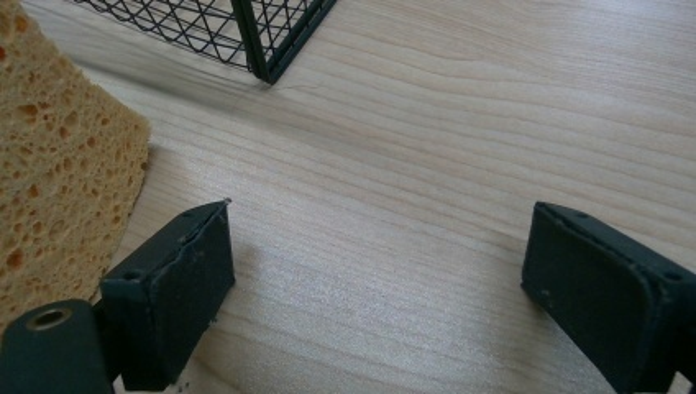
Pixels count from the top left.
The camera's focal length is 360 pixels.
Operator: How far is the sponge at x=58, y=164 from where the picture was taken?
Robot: about 3.3 inches
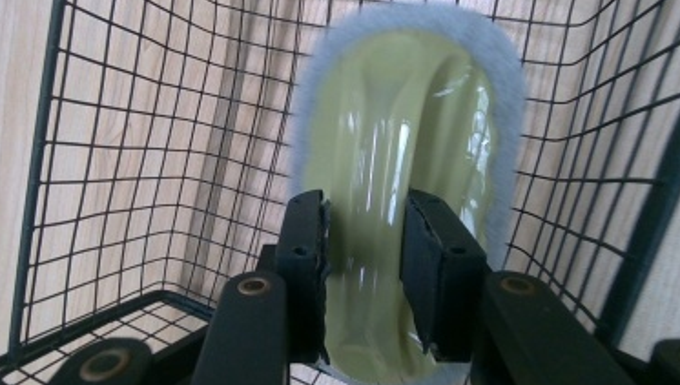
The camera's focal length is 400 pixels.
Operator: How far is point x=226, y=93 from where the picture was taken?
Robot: about 7.1 inches
